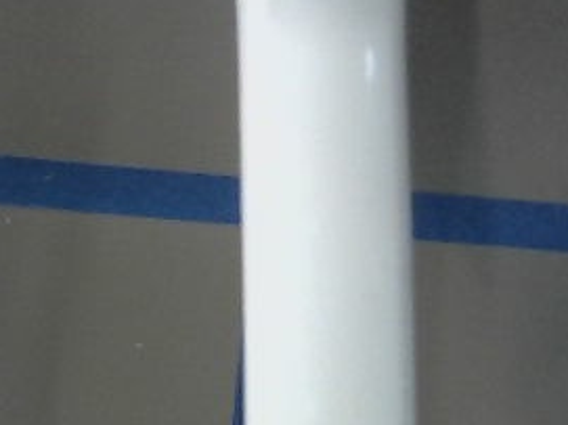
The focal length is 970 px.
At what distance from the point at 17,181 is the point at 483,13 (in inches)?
3.82

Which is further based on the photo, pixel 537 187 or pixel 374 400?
pixel 537 187

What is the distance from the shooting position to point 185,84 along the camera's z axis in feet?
0.64

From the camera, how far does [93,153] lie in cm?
19.5

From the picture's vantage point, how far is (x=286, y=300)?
5.06 inches

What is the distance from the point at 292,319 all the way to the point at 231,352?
0.257 ft

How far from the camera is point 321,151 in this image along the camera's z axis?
0.13 m

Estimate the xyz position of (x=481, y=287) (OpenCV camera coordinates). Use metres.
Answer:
(0.041, 0.016, 0.205)

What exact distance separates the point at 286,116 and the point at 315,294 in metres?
0.02

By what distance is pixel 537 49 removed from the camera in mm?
198

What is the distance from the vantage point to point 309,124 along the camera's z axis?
0.428 ft

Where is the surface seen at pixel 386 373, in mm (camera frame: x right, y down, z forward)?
(13, 21, 126)

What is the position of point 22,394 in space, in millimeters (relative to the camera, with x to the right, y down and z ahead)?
(-56, 38, 202)

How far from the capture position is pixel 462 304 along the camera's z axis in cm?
20.6

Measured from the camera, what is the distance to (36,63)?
191 millimetres

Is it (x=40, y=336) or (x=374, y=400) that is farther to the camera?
(x=40, y=336)

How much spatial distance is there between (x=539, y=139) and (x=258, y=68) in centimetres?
8.6

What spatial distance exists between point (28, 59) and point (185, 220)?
4.3 cm

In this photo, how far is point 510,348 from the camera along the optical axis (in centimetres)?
20.8

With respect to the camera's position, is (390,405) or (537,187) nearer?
(390,405)
